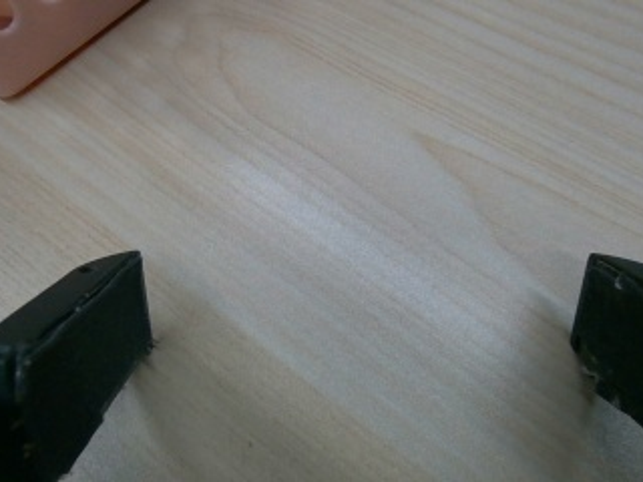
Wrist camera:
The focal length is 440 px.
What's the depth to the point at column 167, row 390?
11.7 cm
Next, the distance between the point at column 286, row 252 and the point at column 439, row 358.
5.3 cm
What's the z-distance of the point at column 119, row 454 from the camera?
11.0 cm
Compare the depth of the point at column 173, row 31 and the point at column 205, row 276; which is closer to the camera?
the point at column 205, row 276
